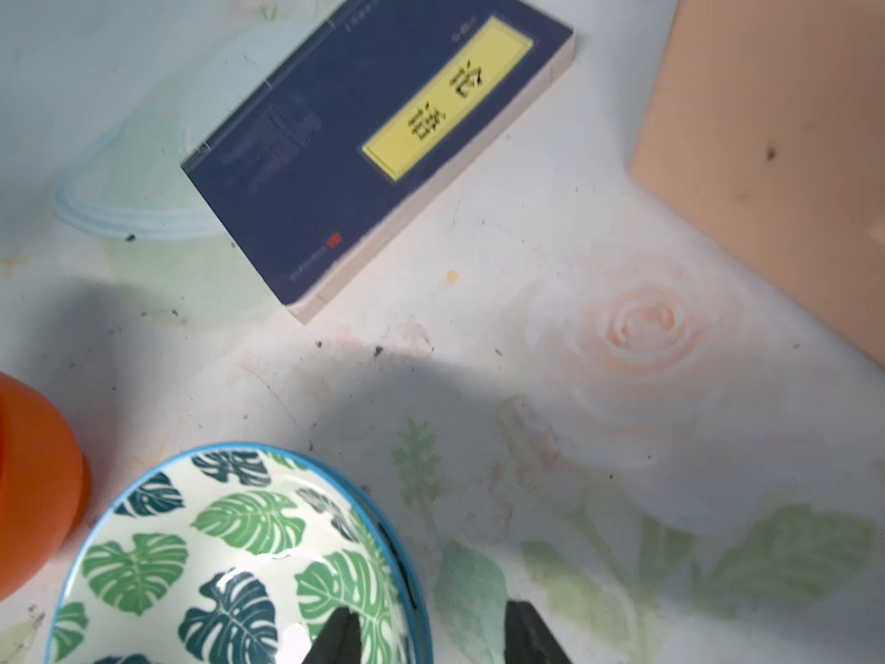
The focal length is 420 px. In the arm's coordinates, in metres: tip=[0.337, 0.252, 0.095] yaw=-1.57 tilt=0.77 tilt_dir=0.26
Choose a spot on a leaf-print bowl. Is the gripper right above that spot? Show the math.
Leaf-print bowl: pixel (219, 564)
Spot straight below the gripper: (468, 569)
Error right in the picture ≈ -0.092 m
Error up in the picture ≈ 0.003 m
Picture right, in the arm's axes = (cos(yaw), sin(yaw)) = (cos(-1.57), sin(-1.57)) = (0.001, -1.000)
Picture up, in the arm's axes = (-sin(yaw), cos(yaw)) = (1.000, 0.001)
Move = error right × picture right + error up × picture up = -0.092 × (0.001, -1.000) + 0.003 × (1.000, 0.001) = (0.003, 0.092) m
New position = tip + move = (0.337, 0.252) + (0.003, 0.092) = (0.340, 0.344) m
Distance to move = √(0.003² + 0.092²) = 0.092 m
Lined up (within 0.02 m)? 0.092 ≥ 0.02, so no
